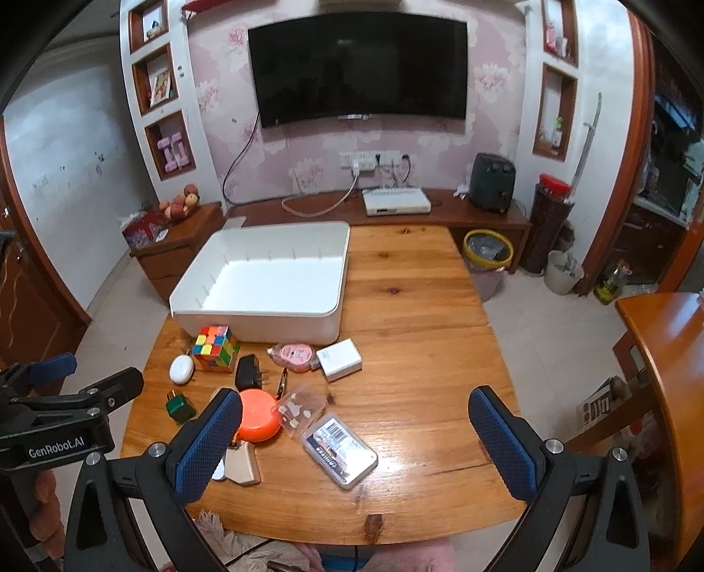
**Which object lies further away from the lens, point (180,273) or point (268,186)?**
point (268,186)

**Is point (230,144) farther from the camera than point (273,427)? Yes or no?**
yes

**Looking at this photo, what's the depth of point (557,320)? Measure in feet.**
4.0

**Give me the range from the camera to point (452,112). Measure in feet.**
3.5

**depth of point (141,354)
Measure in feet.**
4.0

